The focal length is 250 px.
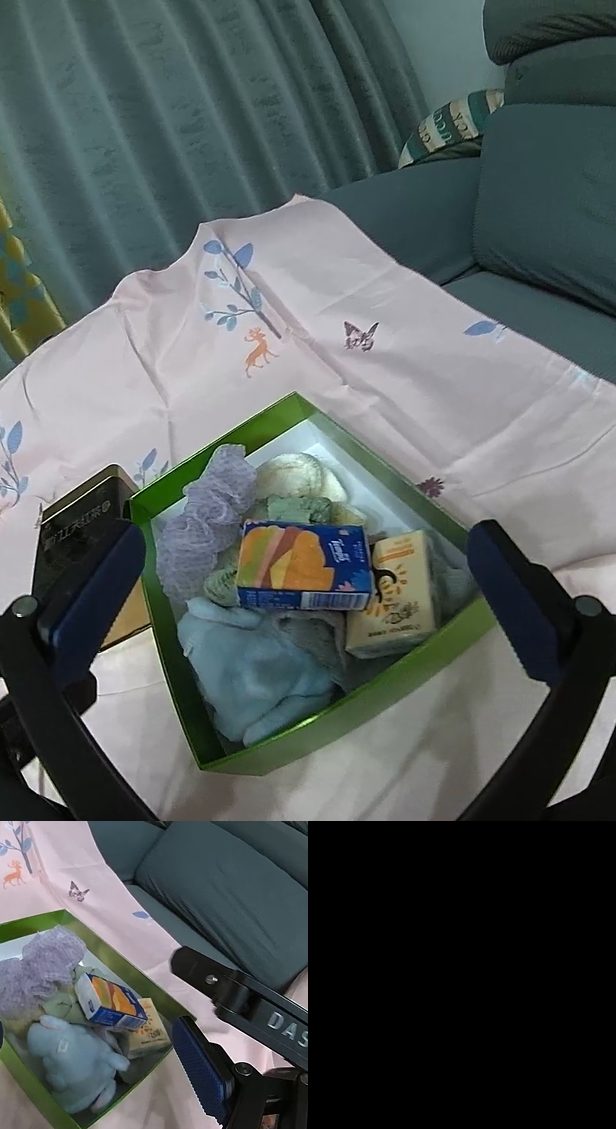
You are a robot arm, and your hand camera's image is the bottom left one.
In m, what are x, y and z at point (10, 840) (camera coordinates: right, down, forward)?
(-0.333, -0.329, 0.459)

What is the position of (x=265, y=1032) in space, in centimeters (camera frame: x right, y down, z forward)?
(4.7, 2.4, 9.4)

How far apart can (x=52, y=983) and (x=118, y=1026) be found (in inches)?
3.15

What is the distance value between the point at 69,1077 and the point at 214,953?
59.9 cm

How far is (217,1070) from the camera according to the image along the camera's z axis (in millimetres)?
82

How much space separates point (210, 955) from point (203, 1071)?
0.629 m

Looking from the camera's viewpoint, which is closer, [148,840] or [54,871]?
[54,871]

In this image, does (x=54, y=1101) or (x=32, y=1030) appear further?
(x=32, y=1030)

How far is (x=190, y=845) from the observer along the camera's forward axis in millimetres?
764

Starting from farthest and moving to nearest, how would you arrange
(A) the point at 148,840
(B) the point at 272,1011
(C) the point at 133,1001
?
(A) the point at 148,840 → (C) the point at 133,1001 → (B) the point at 272,1011

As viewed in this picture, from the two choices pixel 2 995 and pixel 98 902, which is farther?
pixel 98 902

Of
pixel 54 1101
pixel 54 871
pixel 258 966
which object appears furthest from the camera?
pixel 258 966

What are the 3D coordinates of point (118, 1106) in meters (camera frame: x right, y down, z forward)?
(-0.032, 0.153, 0.257)

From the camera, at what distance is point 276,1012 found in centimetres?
9.4

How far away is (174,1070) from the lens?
1.071 ft

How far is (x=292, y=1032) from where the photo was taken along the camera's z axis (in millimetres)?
89

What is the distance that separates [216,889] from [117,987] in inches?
22.88

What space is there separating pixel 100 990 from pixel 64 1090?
9.9 centimetres

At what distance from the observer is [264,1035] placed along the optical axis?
3.67 inches

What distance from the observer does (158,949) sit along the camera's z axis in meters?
0.562

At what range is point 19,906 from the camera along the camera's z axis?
441mm

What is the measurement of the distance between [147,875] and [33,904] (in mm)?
463

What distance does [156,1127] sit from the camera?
0.257 metres
